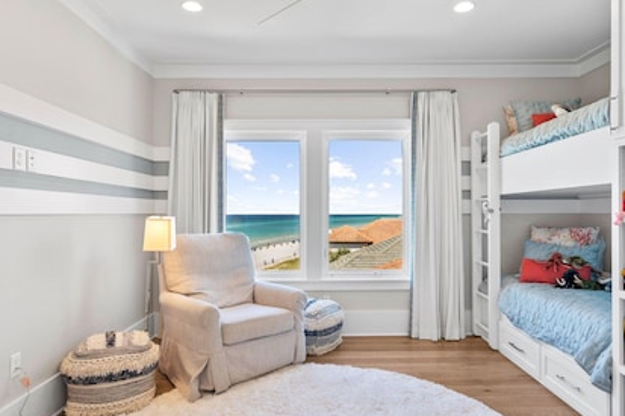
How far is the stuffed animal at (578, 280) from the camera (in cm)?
313.3
